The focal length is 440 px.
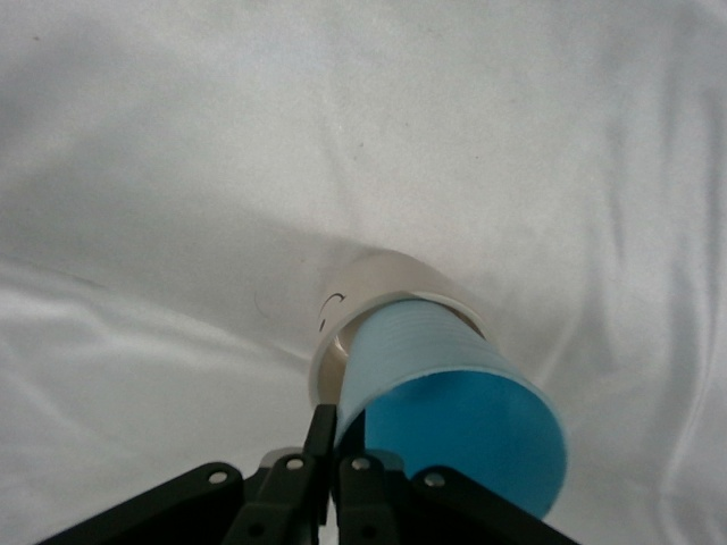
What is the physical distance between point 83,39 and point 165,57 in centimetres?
4.0

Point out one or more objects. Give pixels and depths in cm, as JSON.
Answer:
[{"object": "light-blue cup", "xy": [453, 399], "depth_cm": 22.1}, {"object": "white mug", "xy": [381, 284], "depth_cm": 23.8}, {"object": "large white cloth", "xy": [228, 170], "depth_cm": 25.3}]

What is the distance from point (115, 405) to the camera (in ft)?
0.943

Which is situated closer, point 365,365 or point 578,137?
point 365,365

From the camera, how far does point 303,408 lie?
0.995 feet

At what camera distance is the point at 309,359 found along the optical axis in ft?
0.961

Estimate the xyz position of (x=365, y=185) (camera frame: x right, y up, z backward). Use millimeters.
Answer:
(-1, 55, -263)

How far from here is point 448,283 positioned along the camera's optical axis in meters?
0.284

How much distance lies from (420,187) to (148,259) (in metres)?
0.169

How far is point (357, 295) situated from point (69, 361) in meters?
0.190

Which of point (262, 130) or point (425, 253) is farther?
point (425, 253)

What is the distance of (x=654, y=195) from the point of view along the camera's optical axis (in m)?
0.285

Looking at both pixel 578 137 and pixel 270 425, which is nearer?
pixel 578 137

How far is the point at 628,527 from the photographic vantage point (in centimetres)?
37.3

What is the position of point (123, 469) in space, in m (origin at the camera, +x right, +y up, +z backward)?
(-0.169, -0.133, -0.302)

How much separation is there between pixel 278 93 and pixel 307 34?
0.113ft

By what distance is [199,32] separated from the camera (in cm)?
23.0

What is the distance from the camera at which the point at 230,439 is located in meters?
0.304
